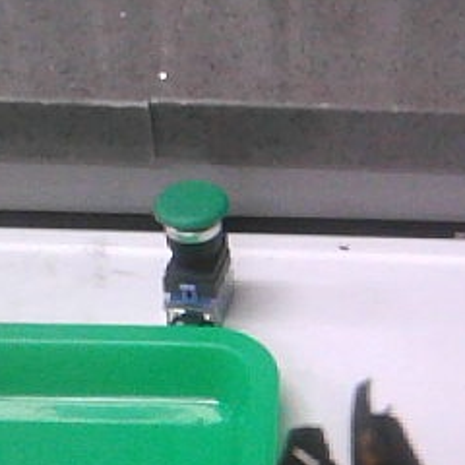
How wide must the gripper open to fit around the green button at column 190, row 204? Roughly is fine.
4 centimeters.

